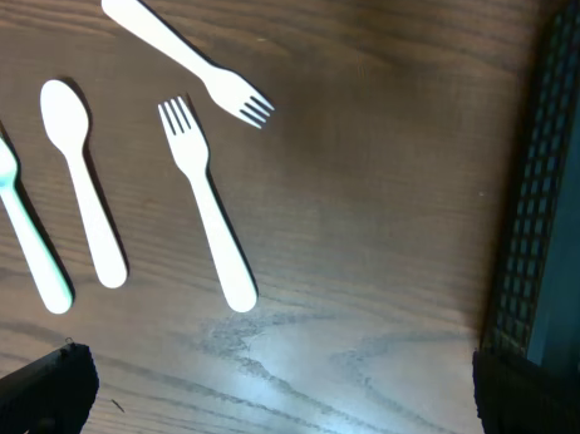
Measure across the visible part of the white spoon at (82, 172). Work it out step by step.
True size ≈ 16.4 cm
Edges: (52, 81), (120, 284)
Size in pixels = √((120 − 52)² + (284 − 81)²) = 214 px
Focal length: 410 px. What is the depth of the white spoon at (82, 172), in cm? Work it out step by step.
Distance = focal length × true size / size in pixels = 410 × 16.4 / 214 = 31.4 cm
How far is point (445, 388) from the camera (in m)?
0.289
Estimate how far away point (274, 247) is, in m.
0.300
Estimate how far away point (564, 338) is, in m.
0.278
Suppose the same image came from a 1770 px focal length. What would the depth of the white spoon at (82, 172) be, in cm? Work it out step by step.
Distance = focal length × true size / size in pixels = 1770 × 16.4 / 214 = 135.6 cm
